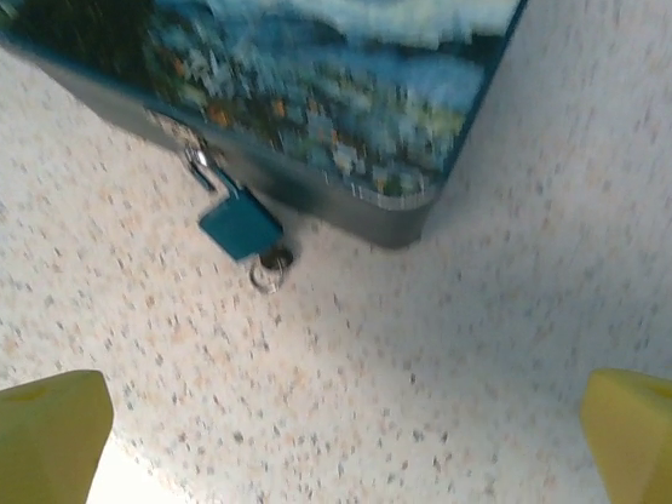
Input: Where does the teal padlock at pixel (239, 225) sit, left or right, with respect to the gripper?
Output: Left
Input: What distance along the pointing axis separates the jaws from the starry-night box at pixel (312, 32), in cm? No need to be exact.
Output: Approx. 9cm
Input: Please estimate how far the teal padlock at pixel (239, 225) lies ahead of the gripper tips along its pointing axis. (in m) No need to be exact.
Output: Approx. 0.10m
